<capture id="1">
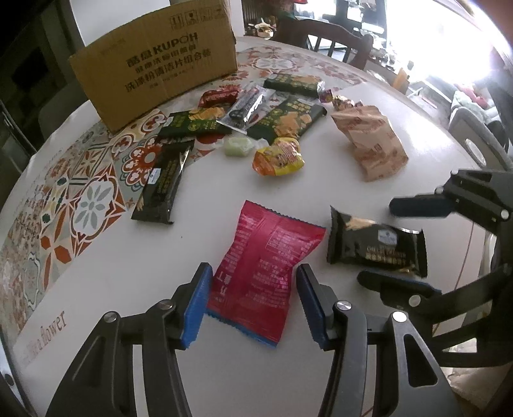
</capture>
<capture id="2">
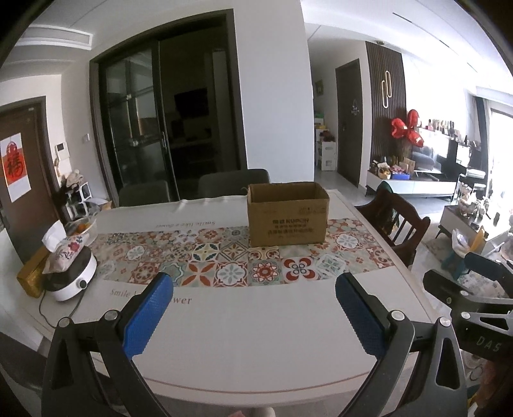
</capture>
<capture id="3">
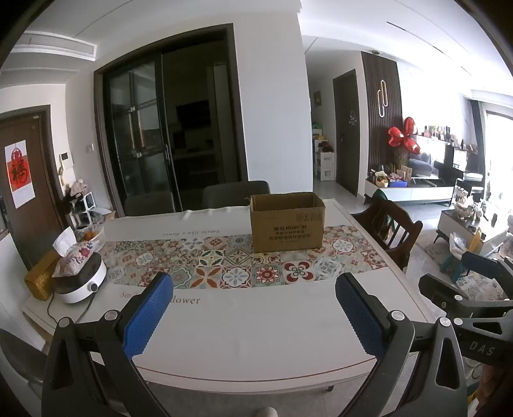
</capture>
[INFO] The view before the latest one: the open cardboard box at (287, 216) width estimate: 0.227 m
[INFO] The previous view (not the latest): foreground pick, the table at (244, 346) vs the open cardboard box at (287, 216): The table
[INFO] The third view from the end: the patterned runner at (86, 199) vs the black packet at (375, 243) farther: The patterned runner
